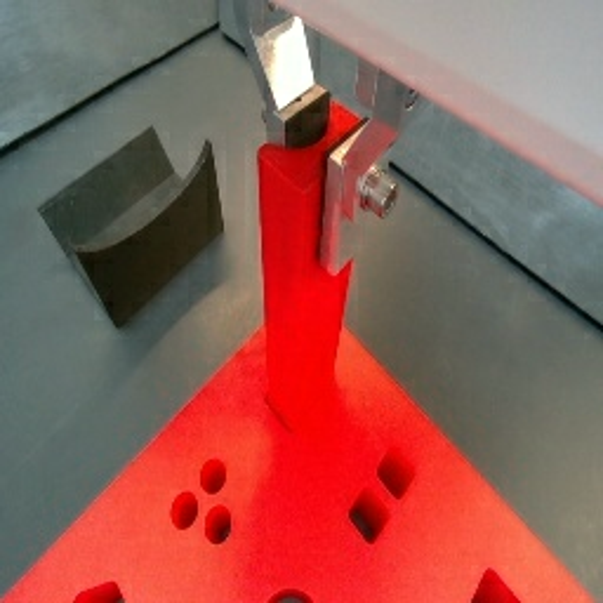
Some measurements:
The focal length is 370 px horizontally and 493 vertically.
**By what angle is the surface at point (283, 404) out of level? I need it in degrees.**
84 degrees

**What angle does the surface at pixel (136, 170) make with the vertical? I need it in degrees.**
34 degrees

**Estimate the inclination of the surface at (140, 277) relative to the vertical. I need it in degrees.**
0 degrees

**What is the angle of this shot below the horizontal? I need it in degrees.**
55 degrees

